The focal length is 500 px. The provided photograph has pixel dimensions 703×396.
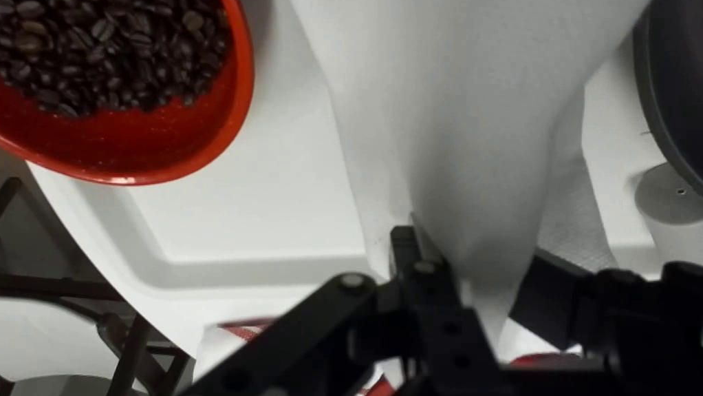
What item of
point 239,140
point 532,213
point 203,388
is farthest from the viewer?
point 239,140

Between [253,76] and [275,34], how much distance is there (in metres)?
0.06

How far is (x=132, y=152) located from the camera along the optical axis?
0.27 m

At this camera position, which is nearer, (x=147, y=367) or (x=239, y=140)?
(x=239, y=140)

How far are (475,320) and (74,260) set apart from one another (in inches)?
60.70

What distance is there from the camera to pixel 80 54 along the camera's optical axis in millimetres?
254

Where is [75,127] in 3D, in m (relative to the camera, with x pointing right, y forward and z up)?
(-0.150, 0.275, 0.038)

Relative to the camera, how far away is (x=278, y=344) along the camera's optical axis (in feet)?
0.33

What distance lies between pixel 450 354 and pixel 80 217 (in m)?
0.33

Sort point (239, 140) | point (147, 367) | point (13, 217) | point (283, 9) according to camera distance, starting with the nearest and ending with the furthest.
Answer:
point (283, 9) < point (239, 140) < point (147, 367) < point (13, 217)

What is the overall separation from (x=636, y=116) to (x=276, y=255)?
0.824ft

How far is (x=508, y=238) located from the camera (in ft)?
0.44

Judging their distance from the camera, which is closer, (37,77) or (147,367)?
(37,77)

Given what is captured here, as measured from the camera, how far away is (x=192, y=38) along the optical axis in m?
0.24

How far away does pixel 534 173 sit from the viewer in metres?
0.13

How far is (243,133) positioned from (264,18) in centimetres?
7.4

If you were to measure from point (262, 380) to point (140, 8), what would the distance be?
0.20m

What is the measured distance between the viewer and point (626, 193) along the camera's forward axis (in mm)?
307

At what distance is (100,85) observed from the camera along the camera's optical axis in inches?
10.44

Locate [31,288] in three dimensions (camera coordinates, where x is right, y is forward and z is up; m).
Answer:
(-0.657, 1.051, -0.185)

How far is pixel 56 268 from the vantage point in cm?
143.6

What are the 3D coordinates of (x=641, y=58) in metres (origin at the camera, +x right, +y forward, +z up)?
(0.117, 0.202, 0.056)
